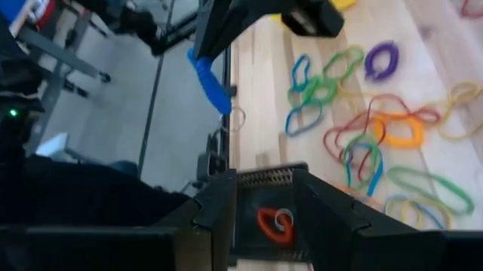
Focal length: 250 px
fingertips to the black basket seen at (264, 184)	26.1 cm.
